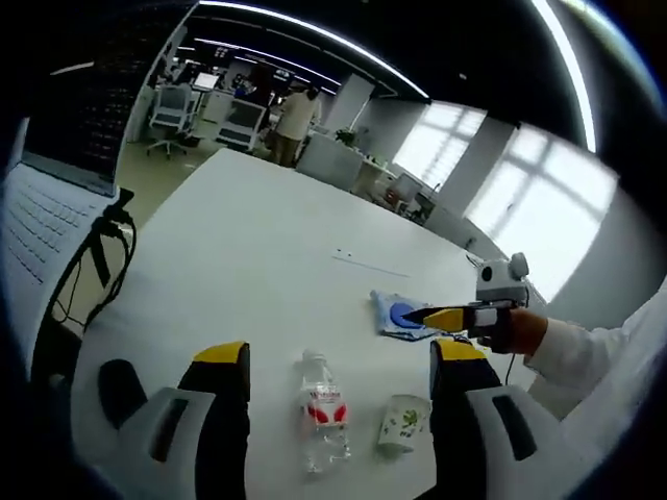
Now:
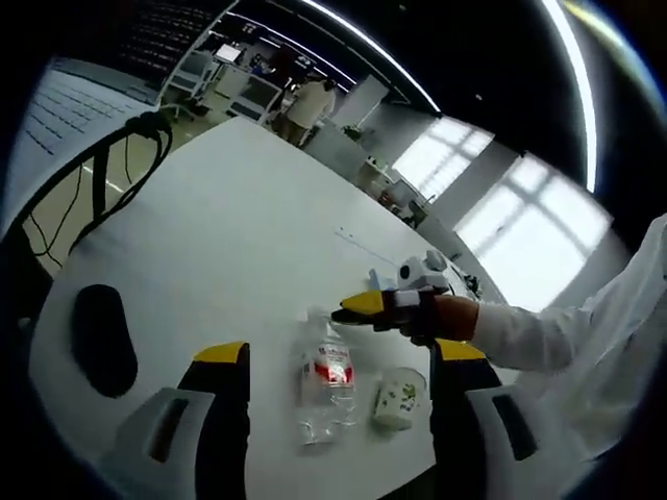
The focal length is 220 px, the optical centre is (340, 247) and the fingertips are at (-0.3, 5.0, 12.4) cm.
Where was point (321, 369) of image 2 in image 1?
[314, 412]
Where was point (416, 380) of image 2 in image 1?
[417, 405]
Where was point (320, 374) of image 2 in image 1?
[313, 416]
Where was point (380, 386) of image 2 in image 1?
[383, 413]
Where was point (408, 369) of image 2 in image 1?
[407, 396]
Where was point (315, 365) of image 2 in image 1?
[308, 408]
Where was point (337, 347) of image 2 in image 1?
[328, 388]
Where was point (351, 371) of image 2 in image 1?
[345, 409]
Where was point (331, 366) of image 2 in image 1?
[323, 408]
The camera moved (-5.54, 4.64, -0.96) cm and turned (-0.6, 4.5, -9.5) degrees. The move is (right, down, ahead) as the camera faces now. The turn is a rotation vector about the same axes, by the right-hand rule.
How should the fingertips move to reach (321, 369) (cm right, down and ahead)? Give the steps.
Same point in image 1: (314, 412)
Lens distortion: too large to triangulate
Depth by eye ≈ 20.1 cm
Right of the camera ≈ -1.9 cm
Down from the camera ≈ 12.5 cm
From the fingertips = (right, down, depth) − fingertips = (-1.9, 12.5, 20.1) − (-0.3, 5.0, 12.4) = (-1.6, 7.5, 7.7) cm
Between the fingers? no
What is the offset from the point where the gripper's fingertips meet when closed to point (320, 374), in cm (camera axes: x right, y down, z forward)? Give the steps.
Same point in image 1: (313, 416)
Lens distortion: too large to triangulate
Depth by eye ≈ 19.7 cm
Right of the camera ≈ -2.0 cm
Down from the camera ≈ 12.9 cm
From the fingertips = (right, down, depth) − fingertips = (-2.0, 12.9, 19.7) − (-0.3, 5.0, 12.4) = (-1.7, 7.9, 7.3) cm
Between the fingers? no
